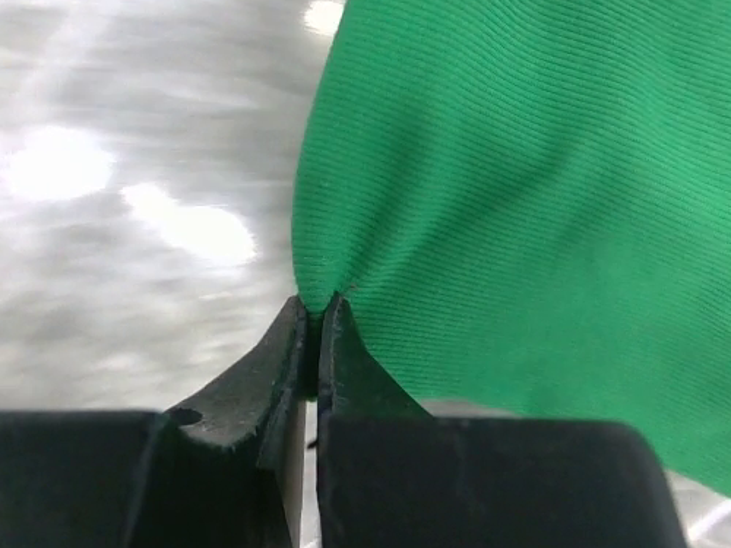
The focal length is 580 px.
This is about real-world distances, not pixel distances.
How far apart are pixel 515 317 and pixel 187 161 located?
0.357 feet

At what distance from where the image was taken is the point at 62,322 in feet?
0.598

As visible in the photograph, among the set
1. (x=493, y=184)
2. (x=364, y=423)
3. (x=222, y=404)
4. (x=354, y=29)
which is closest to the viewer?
(x=364, y=423)

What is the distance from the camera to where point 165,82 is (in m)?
0.163

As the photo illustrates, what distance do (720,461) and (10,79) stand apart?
252mm

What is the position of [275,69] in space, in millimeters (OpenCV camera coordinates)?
(-26, -59, 163)

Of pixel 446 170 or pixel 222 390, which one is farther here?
pixel 446 170

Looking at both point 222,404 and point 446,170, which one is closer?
point 222,404

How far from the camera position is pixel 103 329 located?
0.183m

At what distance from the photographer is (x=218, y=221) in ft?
0.572

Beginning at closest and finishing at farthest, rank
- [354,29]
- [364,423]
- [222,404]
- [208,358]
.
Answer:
1. [364,423]
2. [222,404]
3. [354,29]
4. [208,358]

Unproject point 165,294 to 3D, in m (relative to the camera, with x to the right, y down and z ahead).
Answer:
(-0.063, 0.006, 0.180)

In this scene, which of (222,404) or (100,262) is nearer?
(222,404)

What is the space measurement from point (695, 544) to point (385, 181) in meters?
0.171

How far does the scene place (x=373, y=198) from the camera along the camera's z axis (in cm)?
15.2

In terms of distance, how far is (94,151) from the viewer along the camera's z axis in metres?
0.167

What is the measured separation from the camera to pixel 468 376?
17.8 centimetres

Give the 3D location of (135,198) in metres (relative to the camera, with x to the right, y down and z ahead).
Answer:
(-0.070, -0.023, 0.172)

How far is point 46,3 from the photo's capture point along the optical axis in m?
0.156

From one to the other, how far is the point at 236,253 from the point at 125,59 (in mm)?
66

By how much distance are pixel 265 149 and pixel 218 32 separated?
0.036 m

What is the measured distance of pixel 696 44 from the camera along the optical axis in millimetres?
159

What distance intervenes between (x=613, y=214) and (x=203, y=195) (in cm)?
12.1
